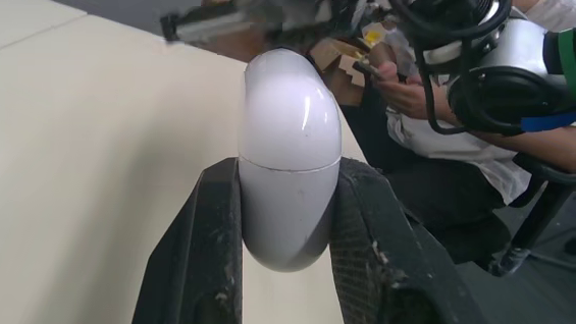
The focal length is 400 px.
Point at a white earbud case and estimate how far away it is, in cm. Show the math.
Pixel: (290, 152)
Edges: (238, 156), (338, 165)
Size in pixels = sqrt((338 - 238)^2 + (165 - 156)^2) = 100 px
Real size ≈ 2.0 cm
Depth = focal length * real size / size in pixels = 400 * 2.0 / 100 = 8.0 cm
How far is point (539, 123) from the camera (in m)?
0.265
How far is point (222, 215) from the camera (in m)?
0.069
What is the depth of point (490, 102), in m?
0.270
